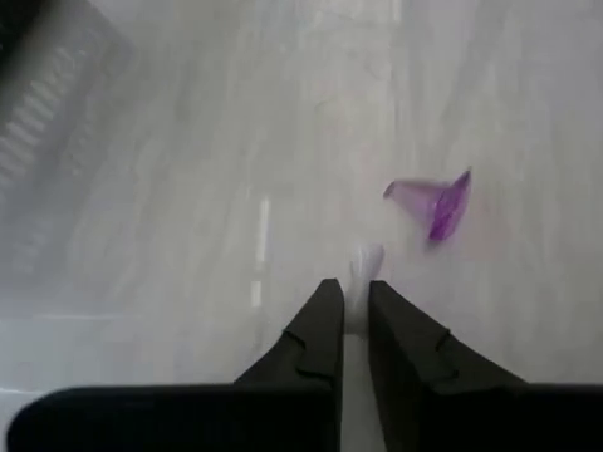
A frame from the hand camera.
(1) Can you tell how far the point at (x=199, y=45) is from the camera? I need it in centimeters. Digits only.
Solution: 15.1
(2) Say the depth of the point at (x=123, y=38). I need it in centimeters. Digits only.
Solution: 15.7
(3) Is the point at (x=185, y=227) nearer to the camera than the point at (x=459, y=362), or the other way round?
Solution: point at (x=459, y=362)
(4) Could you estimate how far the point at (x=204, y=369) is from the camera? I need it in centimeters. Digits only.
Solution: 10.7
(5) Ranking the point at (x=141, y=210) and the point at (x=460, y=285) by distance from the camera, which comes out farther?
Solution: point at (x=141, y=210)
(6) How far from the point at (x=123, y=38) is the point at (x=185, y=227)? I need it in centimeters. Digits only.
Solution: 8.6
